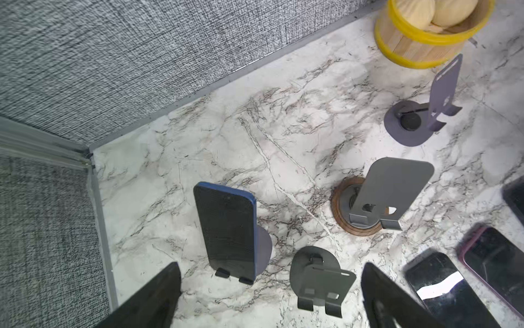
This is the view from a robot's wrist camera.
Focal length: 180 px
(1) Sweeping your eyes across from the left edge, would the black phone near (450, 299) be seen after or before the midpoint?
Solution: after
(2) If the image gets a direction arrow showing which way the black phone near (450, 299) must move to reach the gripper, does it point right or left?
Solution: left
(3) Using top-left origin pixel coordinates, which of the black phone near (450, 299) or the pink-cased phone near (483, 228) has the maximum vertical coordinate?
Solution: the black phone
